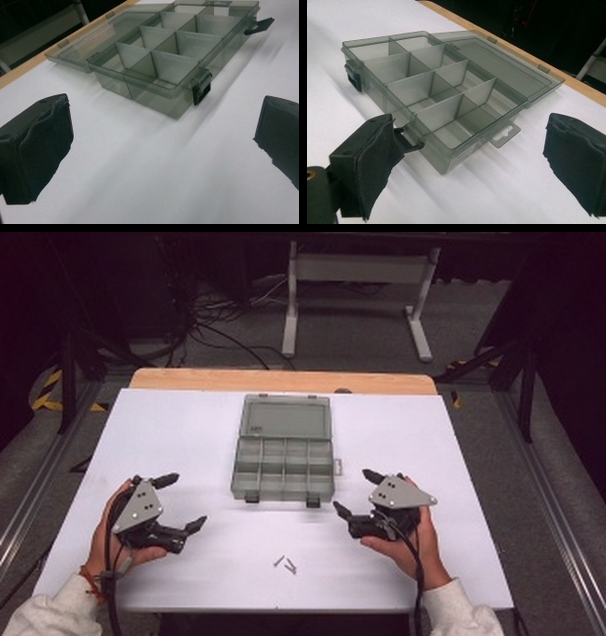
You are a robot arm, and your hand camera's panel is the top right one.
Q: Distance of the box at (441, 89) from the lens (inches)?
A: 9.5
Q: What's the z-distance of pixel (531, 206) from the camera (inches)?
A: 7.4
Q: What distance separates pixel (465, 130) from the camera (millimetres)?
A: 235
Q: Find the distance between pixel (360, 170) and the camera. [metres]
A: 0.061
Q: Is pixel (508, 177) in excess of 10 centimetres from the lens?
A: yes
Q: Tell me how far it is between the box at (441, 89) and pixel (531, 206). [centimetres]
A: 15.4
